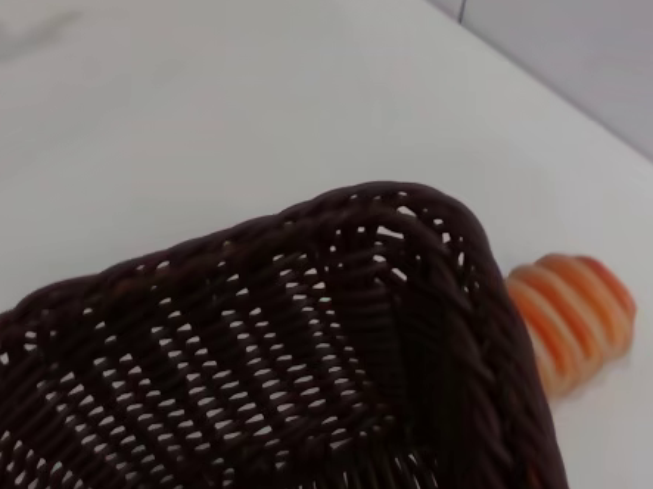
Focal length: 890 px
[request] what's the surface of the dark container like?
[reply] it has a woven, wicker-like texture with small gaps in it.
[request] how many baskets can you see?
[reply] just one
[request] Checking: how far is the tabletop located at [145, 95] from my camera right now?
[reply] 57.1 centimetres
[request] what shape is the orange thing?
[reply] rounded and ridged, a bit oblong
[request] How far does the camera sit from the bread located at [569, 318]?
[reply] 39.5 centimetres
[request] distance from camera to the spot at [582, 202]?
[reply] 53.5 centimetres
